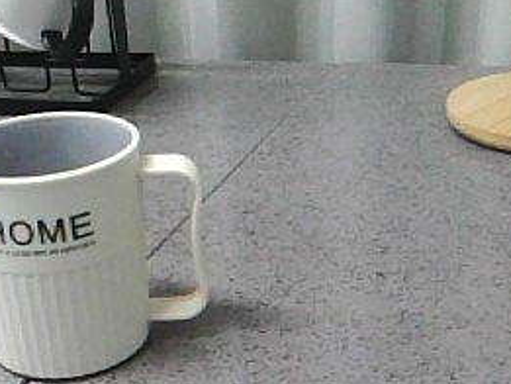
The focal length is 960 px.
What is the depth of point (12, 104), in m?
0.748
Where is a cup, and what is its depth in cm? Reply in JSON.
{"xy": [44, 183], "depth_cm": 37.0}
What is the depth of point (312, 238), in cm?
52.4
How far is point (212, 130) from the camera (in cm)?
68.3
